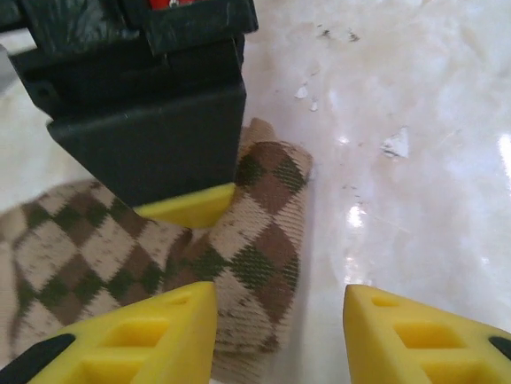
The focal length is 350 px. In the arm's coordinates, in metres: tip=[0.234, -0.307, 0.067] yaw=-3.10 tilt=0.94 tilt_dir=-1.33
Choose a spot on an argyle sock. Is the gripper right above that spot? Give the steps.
Argyle sock: at (261, 224)
Where the gripper would land: (299, 309)
Error right in the image: about -0.012 m
Error up in the image: about 0.029 m
Image right, in the arm's axes = (cos(yaw), sin(yaw)) = (cos(-3.10), sin(-3.10)) = (-0.999, -0.042)
Image up, in the arm's axes = (-sin(yaw), cos(yaw)) = (0.042, -0.999)
Move = error right * image right + error up * image up = -0.012 * (-0.999, -0.042) + 0.029 * (0.042, -0.999) = (0.013, -0.028) m
Goal = tip + move = (0.234, -0.307) + (0.013, -0.028) = (0.247, -0.335) m
Length of the move = sqrt(0.013^2 + (-0.028)^2) = 0.031 m
Lined up (within 0.02 m)? 0.031 >= 0.02, so no
